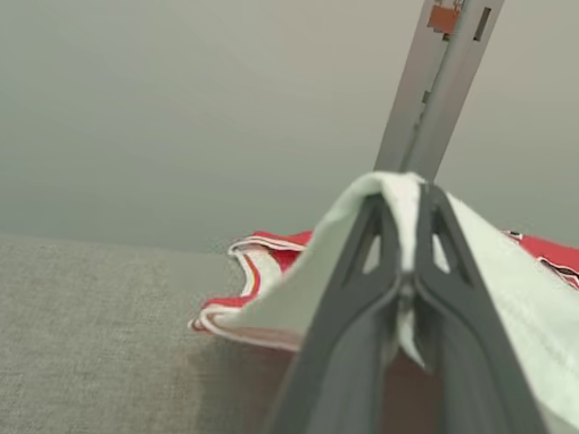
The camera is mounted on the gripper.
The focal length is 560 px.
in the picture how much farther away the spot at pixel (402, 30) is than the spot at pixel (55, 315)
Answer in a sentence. The front-to-back separation from the spot at pixel (55, 315) back to the spot at pixel (402, 30) is 0.249m.
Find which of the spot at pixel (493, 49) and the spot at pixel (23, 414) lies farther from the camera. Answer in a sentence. Between the spot at pixel (23, 414) and the spot at pixel (493, 49), the one that lies farther from the camera is the spot at pixel (493, 49).
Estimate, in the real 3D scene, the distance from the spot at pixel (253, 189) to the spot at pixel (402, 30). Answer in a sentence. From the spot at pixel (253, 189) to the spot at pixel (402, 30) it is 0.229m.
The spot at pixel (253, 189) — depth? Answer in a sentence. The distance between the camera and the spot at pixel (253, 189) comes out to 0.608m.
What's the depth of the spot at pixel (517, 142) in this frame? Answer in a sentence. The camera sees the spot at pixel (517, 142) at a depth of 0.598m.
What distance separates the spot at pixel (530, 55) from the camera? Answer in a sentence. The spot at pixel (530, 55) sits 0.541m from the camera.
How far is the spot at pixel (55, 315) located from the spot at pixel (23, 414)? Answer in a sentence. The direct distance between the spot at pixel (55, 315) and the spot at pixel (23, 414) works out to 0.055m.
